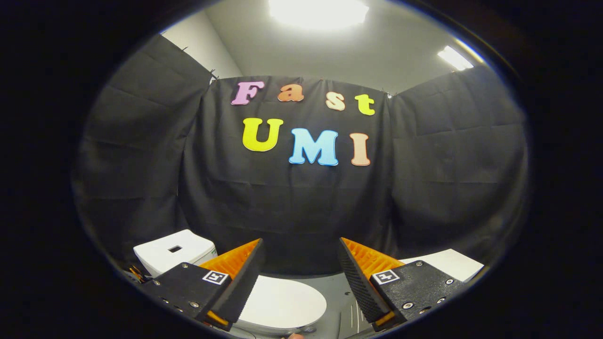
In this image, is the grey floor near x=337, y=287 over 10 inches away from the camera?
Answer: Yes
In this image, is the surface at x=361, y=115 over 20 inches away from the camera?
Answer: Yes
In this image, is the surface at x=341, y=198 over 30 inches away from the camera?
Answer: Yes
